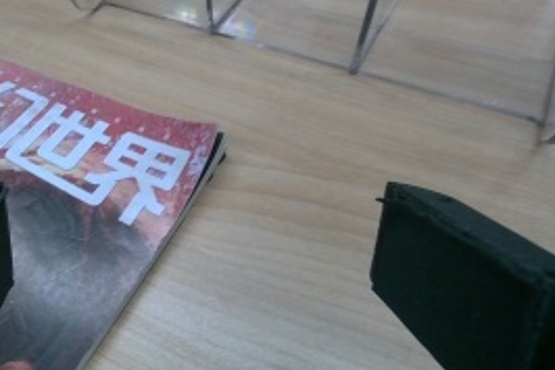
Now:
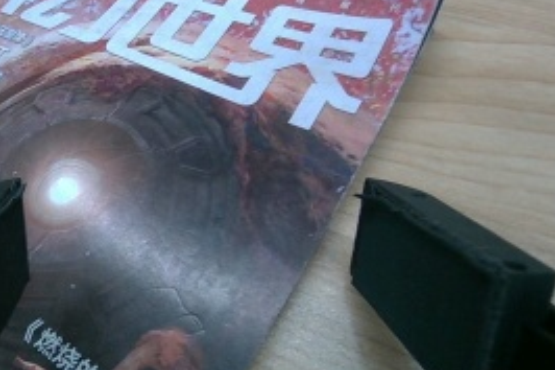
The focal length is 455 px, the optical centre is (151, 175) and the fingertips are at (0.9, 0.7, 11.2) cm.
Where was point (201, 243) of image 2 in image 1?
[48, 301]
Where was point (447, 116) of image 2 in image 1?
[222, 217]
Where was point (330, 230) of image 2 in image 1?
[137, 296]
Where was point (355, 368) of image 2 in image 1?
out of view
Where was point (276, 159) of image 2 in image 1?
[106, 246]
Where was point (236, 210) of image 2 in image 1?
[75, 280]
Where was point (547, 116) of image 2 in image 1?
[279, 220]
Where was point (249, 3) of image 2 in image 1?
[108, 128]
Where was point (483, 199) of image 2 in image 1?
[231, 275]
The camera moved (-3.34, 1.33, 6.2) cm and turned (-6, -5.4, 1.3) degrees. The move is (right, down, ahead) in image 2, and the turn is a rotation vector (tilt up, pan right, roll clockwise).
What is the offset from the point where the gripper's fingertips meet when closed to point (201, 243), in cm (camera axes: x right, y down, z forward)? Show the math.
Same point in image 1: (48, 301)
Lens distortion: small
With the camera's turn undone = (48, 301) rotated by (6, 5.4, -1.3) degrees = (96, 251)
Disparity in x = 96 - 201 = -105 px
Pixels from centre = 96 - 151 = -55 px
Depth = (focal length * move right - pixels from centre * move ahead) / disparity = (455 * (-3.34) - (-55) * 6.2) / (-105) = (-1519.7 - (-341)) / (-105) = -1178.7 / (-105) = 11.2 cm
Right of the camera = (x - centre x) * depth / focal length = (201 - 151) * 11.2 / 455 = 1.2 cm
Down from the camera = (y - centre y) * depth / focal length = (243 - 175) * 11.2 / 455 = 1.7 cm
Offset = (right, down, depth) - fingertips = (1.2, 1.7, 11.2) - (0.9, 0.7, 11.2) = (0.3, 1.0, 0.0) cm
Between the fingers? yes
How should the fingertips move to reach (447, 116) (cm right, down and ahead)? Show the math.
Same point in image 1: (222, 217)
Lens distortion: small
With the camera's turn undone = (222, 217) rotated by (6, 5.4, -1.3) degrees = (267, 167)
Disparity in x = 267 - 447 = -180 px
Pixels from centre = 267 - 151 = 116 px
Depth = (focal length * move right - pixels from centre * move ahead) / disparity = (455 * (-3.34) - 116 * 6.2) / (-180) = (-1519.7 - 719.2) / (-180) = -2238.9 / (-180) = 12.4 cm
Right of the camera = (x - centre x) * depth / focal length = (447 - 151) * 12.4 / 455 = 8.1 cm
Down from the camera = (y - centre y) * depth / focal length = (116 - 175) * 12.4 / 455 = -1.6 cm
Offset = (right, down, depth) - fingertips = (8.1, -1.6, 12.4) - (0.9, 0.7, 11.2) = (7.2, -2.3, 1.2) cm
Between the fingers? no
